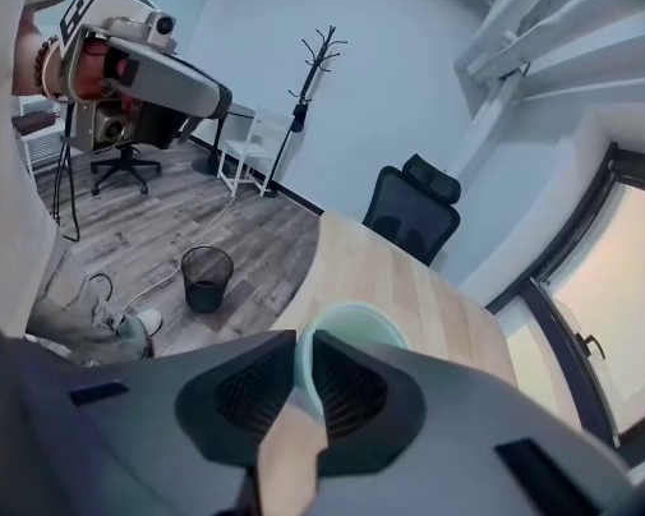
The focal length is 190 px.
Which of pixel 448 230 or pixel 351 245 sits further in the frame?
pixel 448 230

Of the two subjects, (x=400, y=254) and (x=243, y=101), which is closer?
(x=400, y=254)

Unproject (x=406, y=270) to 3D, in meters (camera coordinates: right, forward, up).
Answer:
(0.242, 0.537, -0.038)

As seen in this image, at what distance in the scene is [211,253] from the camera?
1125mm

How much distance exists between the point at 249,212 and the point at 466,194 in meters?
1.786

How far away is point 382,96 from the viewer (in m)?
1.354

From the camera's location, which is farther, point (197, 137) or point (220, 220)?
point (197, 137)

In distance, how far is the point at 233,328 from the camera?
899 mm

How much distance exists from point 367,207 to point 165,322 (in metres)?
1.900

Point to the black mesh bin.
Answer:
(206, 279)

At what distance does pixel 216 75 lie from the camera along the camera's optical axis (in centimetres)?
146.5

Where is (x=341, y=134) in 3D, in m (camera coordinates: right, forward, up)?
(0.205, 1.640, 1.187)

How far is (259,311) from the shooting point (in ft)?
3.437

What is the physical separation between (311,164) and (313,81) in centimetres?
85.4

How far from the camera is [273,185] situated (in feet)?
6.991

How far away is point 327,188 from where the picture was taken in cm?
196.8

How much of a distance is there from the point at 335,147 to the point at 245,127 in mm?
1107

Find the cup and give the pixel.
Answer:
(359, 325)

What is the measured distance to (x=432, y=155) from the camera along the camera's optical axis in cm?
150.2
